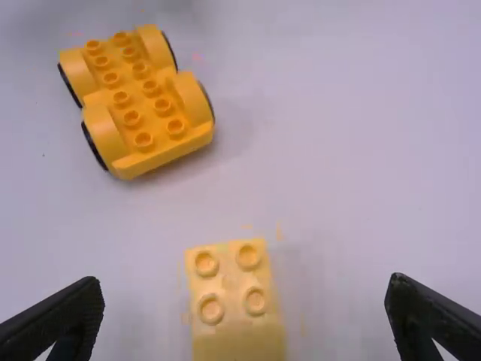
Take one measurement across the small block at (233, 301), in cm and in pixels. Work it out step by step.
Physical span ≈ 3.0 cm
Endpoints: (190, 305), (276, 299)
Apparent span = √((276 − 190)² + (305 − 299)²) = 86 px
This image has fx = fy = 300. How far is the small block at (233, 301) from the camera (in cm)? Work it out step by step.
Depth = focal length × physical span ÷ apparent span = 300 × 3.0 ÷ 86 = 10.5 cm
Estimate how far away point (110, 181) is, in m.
0.153
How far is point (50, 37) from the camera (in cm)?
20.9
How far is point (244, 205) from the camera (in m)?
0.149
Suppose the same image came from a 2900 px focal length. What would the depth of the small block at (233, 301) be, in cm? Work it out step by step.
Depth = focal length × physical span ÷ apparent span = 2900 × 3.0 ÷ 86 = 101.2 cm
